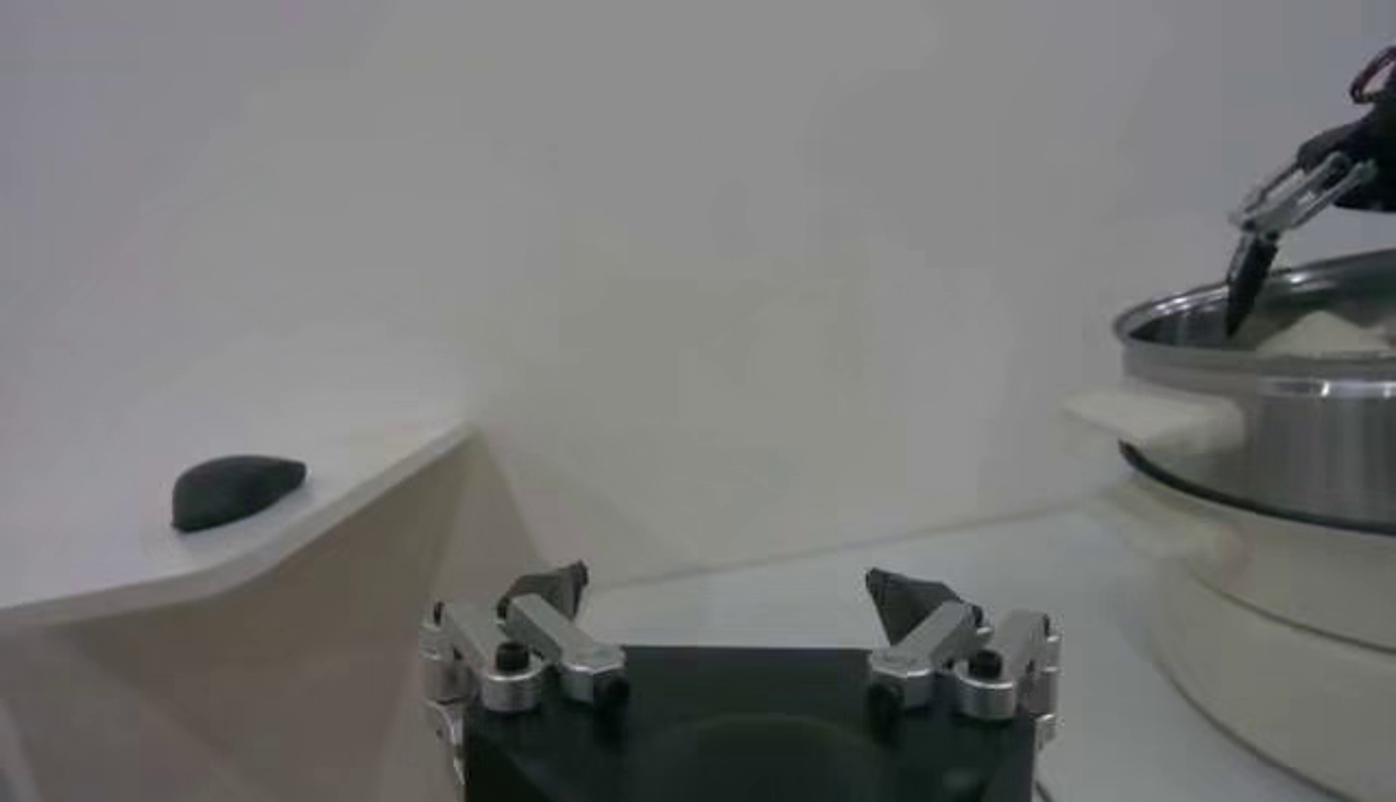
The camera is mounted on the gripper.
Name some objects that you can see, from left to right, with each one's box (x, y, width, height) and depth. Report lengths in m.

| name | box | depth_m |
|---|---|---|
| black eggplant-shaped object | [172, 455, 136, 79] | 0.528 |
| white electric cooker | [1095, 475, 301, 325] | 0.333 |
| silver steamer pot | [1104, 251, 292, 283] | 0.326 |

